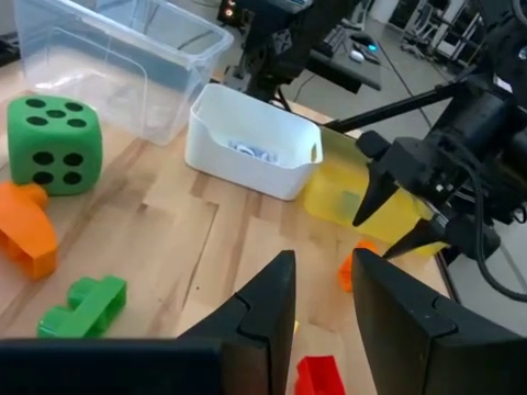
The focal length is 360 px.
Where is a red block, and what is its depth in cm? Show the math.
Pixel: (321, 369)
Edge pixels: (299, 375), (339, 375)
Size in pixels = 339 - 299 = 40 px
Physical size: about 3.6 cm
Distance from the camera = focal length * physical size / size in pixels = 360 * 3.6 / 40 = 32.4 cm
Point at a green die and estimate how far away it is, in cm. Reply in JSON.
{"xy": [55, 142], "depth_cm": 34.0}
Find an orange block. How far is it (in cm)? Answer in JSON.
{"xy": [3, 206], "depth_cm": 31.3}
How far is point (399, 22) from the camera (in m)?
5.35
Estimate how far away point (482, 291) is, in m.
2.13
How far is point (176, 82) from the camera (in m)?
0.46
